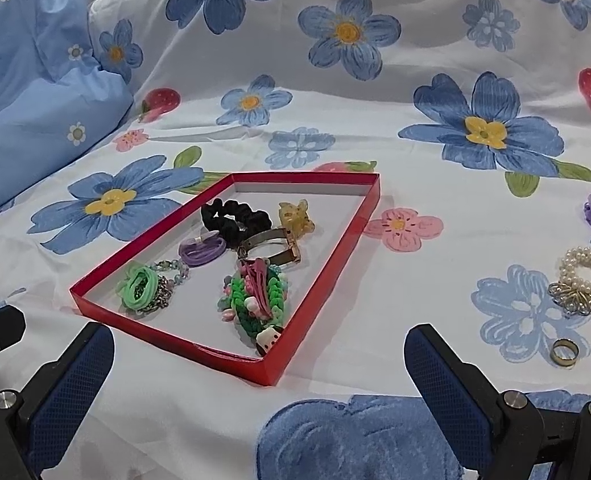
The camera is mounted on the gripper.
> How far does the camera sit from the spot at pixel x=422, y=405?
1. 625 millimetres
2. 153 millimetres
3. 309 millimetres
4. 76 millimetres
2.
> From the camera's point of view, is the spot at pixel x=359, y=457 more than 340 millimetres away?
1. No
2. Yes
1.
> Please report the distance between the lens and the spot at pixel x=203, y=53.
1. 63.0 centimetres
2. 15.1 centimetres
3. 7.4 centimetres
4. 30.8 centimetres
1.
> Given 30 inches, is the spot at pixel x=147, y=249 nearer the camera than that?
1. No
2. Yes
2.
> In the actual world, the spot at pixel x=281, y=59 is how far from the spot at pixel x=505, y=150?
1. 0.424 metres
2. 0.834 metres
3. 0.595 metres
1.
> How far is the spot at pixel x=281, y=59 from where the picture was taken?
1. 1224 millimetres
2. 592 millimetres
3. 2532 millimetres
2.
